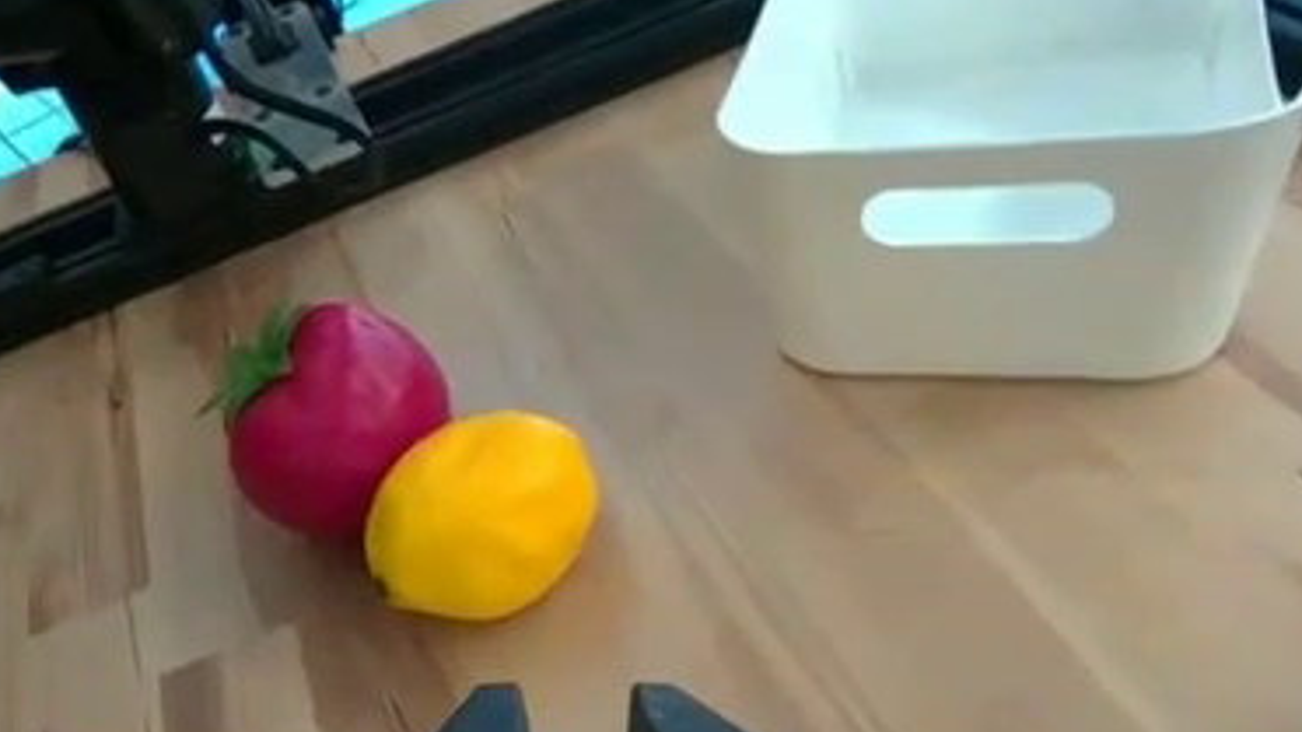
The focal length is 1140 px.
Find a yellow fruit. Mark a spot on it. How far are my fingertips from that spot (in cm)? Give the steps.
Where the fingertips would meet: pixel (600, 730), depth ~ 10.9 cm
Yellow fruit: pixel (488, 499), depth ~ 29.1 cm
Ahead = object depth - fingertip depth = 29.1 - 10.9 = 18.2 cm
Right of the fingertips ~ -1.1 cm
Down from the fingertips ~ -2.8 cm
Distance = sqrt(ahead**2 + right**2 + down**2) = sqrt(18.2**2 + (-1.1)**2 + (-2.8)**2) = 18.4 cm
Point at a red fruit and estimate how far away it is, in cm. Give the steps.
Location: (334, 390)
Opposite edges: (249, 503), (389, 320)
Span in pixels = sqrt((389 - 249)**2 + (503 - 320)**2) = 230 px
Physical span ~ 6.6 cm
Distance from the camera = focal length * physical span / span in pixels = 1140 * 6.6 / 230 = 32.7 cm
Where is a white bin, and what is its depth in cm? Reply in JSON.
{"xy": [1086, 239], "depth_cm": 27.6}
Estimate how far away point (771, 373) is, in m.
0.352
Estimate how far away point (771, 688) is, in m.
0.278
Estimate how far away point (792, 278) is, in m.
0.318
